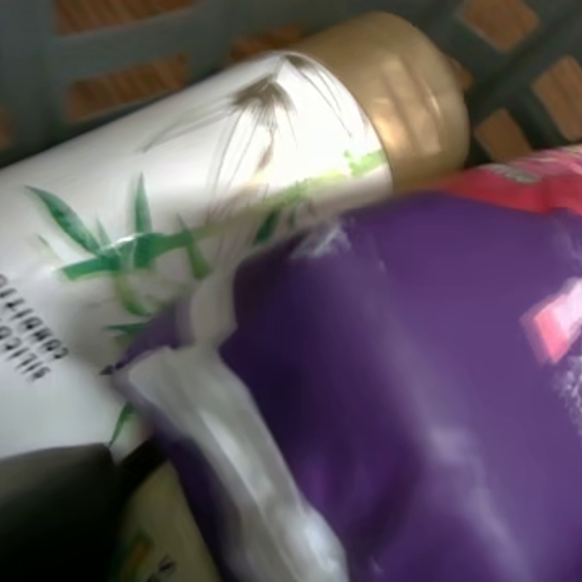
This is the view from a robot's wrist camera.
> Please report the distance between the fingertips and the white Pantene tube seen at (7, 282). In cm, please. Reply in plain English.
Close to 6.4 centimetres.
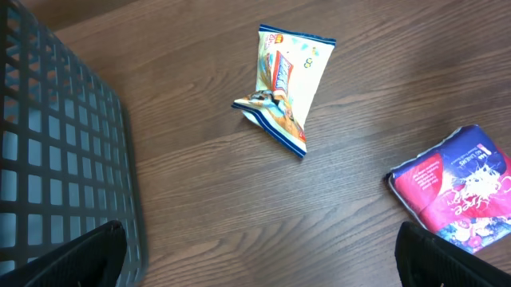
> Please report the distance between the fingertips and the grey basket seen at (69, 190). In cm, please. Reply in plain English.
Close to 26.4 centimetres.
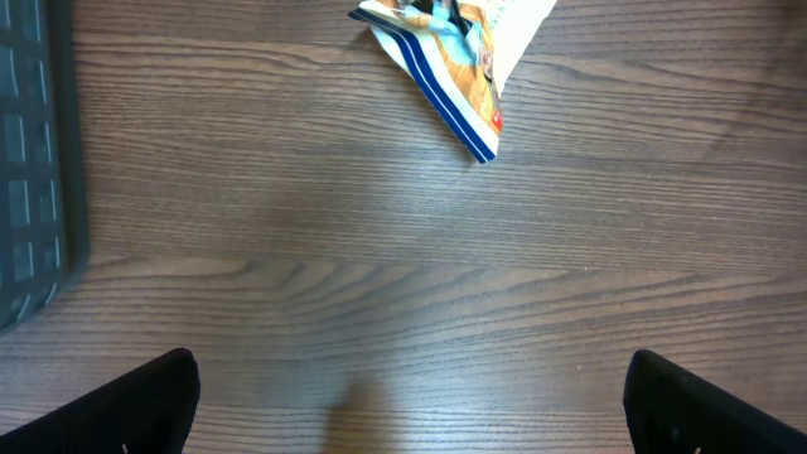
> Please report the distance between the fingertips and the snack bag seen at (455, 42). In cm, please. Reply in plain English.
Close to 21.1 centimetres.
